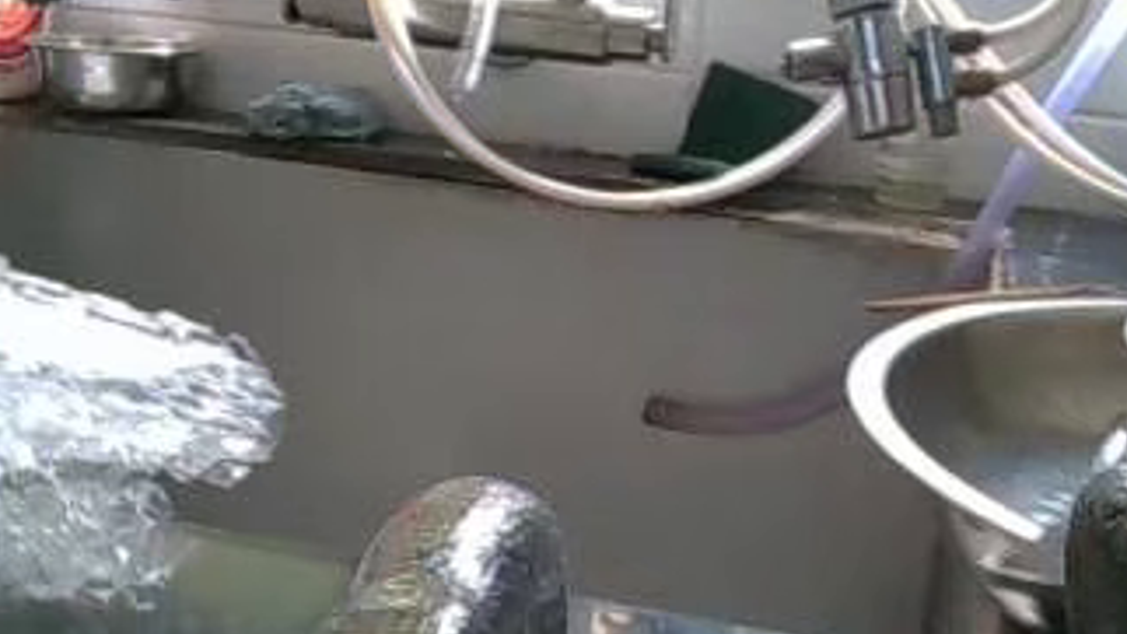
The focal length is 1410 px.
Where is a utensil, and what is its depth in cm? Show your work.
Location: (96, 75)
Edge pixels: (43, 75), (183, 75)
Span in the image = 183 - 43 = 140 px
True span ≈ 6.9 cm
Distance = focal length × true span / span in the image = 1410 × 6.9 / 140 = 69.5 cm
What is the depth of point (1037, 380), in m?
0.296
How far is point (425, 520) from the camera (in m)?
0.090
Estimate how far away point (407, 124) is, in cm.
67.7
